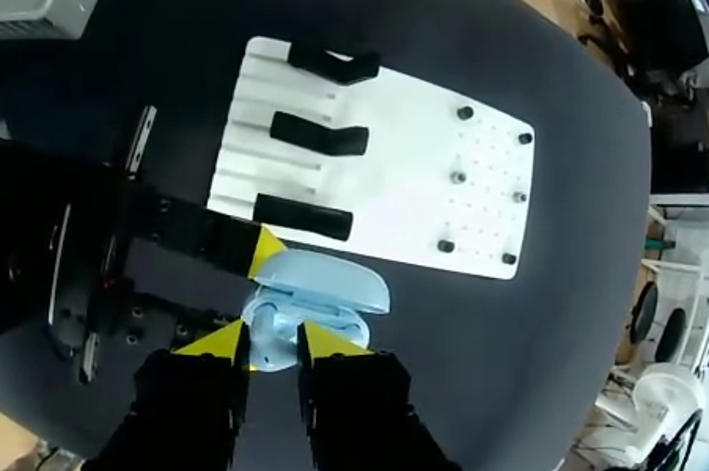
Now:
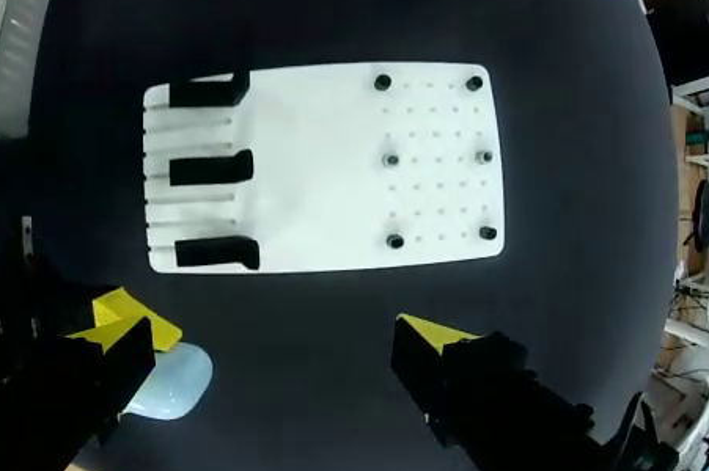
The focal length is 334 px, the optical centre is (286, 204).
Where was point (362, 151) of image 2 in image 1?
[437, 162]
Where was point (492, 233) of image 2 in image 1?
[512, 260]
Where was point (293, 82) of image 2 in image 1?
[395, 84]
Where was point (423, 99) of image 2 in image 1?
[488, 137]
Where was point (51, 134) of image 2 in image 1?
[114, 44]
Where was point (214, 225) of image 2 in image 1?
[290, 188]
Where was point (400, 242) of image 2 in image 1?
[449, 248]
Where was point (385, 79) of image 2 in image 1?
[469, 111]
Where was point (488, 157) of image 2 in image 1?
[522, 199]
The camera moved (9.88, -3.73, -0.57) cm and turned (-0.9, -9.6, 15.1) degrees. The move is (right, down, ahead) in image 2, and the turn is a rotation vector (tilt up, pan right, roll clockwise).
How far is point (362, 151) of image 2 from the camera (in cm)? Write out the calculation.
Same point in image 1: (437, 162)
Lens distortion: too large to triangulate
Depth by eye: about 24.3 cm
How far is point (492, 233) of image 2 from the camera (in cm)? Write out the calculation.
Same point in image 1: (512, 260)
Lens distortion: too large to triangulate
Depth by eye: about 22.9 cm
